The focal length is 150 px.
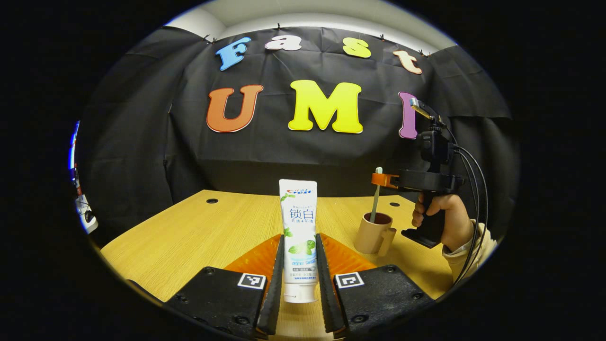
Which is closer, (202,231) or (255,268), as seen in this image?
(255,268)

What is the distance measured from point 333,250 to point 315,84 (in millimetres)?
746

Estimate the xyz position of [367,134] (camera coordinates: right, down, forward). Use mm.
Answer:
(316, -213, 657)

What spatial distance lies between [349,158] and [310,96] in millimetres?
377

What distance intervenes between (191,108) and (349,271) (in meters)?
0.823

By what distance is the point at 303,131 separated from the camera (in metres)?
0.648

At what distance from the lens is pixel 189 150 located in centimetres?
55.9

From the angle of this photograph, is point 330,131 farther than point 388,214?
Yes

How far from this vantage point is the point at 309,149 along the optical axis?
65.8cm

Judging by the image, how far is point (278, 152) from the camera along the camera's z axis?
2.128 ft

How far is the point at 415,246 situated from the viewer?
0.289 metres

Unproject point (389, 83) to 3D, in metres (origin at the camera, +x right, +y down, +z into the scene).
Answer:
(0.503, -0.582, 0.607)

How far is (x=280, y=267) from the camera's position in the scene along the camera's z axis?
3.40 inches

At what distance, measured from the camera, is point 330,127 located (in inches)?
25.58

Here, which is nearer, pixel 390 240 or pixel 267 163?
pixel 390 240

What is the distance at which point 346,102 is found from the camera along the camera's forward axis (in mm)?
623

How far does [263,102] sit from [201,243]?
0.669 m

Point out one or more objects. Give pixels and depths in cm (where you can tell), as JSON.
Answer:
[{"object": "wooden desk", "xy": [189, 237], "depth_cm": 27.9}, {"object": "toothbrush", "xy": [376, 198]}, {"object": "toothpaste", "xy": [298, 237], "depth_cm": 12.0}, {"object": "cup", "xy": [375, 233], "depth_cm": 28.5}]
